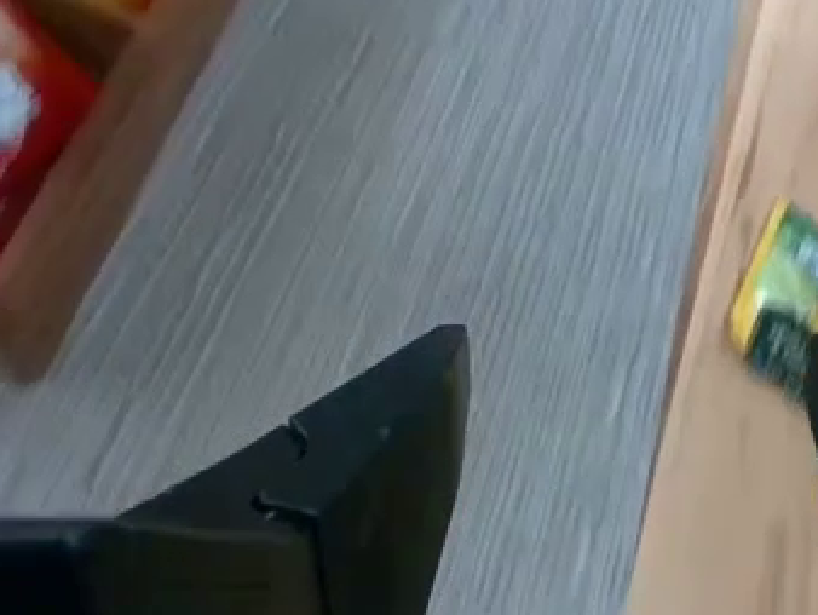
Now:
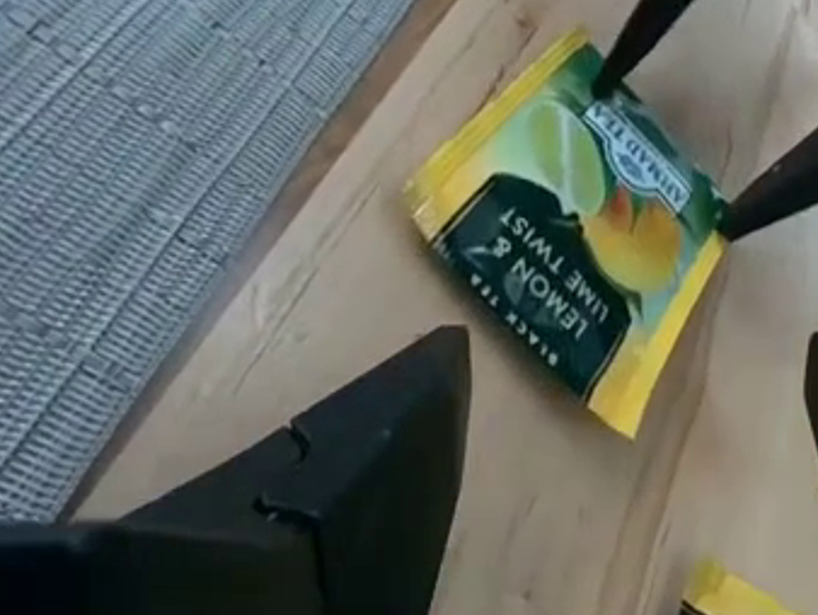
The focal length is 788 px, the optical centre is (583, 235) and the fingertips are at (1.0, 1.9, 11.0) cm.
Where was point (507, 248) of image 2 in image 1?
[779, 342]
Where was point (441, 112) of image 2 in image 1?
[724, 288]
